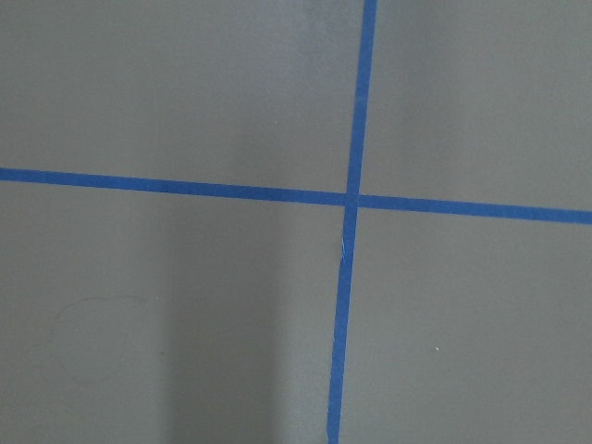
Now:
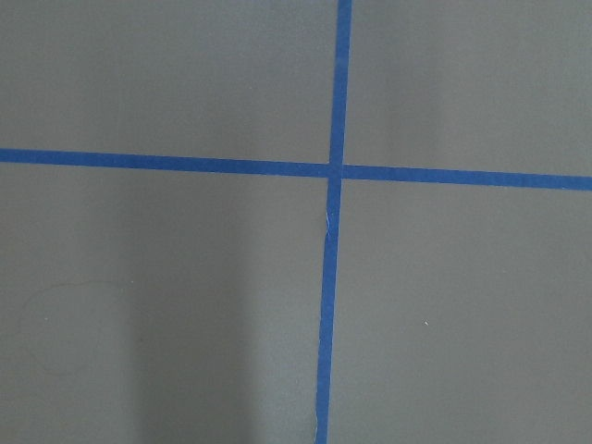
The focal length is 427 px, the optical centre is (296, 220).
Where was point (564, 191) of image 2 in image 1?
[576, 226]
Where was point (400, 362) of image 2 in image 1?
[410, 387]
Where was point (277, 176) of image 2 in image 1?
[297, 203]
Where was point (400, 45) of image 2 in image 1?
[417, 85]
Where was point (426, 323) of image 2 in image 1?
[437, 349]
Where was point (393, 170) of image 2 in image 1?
[407, 201]
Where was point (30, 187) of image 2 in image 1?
[73, 206]
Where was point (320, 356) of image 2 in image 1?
[332, 377]
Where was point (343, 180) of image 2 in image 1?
[359, 209]
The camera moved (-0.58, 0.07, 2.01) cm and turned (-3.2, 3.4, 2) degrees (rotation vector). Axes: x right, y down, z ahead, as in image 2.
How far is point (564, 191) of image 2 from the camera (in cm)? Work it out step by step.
Same point in image 1: (576, 226)
Lens distortion: small
Without the rotation = (576, 226) rotated by (3.2, -3.4, -2) degrees = (541, 193)
Parallax in x = 541 - 564 = -23 px
Pixels from centre = 541 - 296 = 245 px
Depth = (focal length * move right - pixels from centre * move ahead) / parallax = (427 * (-0.58) - 245 * 2.01) / (-23) = (-247.66 - 492.45) / (-23) = -740.11 / (-23) = 32.2 cm
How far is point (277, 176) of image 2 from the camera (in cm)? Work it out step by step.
Same point in image 1: (297, 203)
Lens distortion: small
Without the rotation = (297, 203) rotated by (3.2, -3.4, -2) degrees = (271, 179)
Parallax in x = 271 - 277 = -6 px, too small to triangulate
Depth: about 31.4 cm
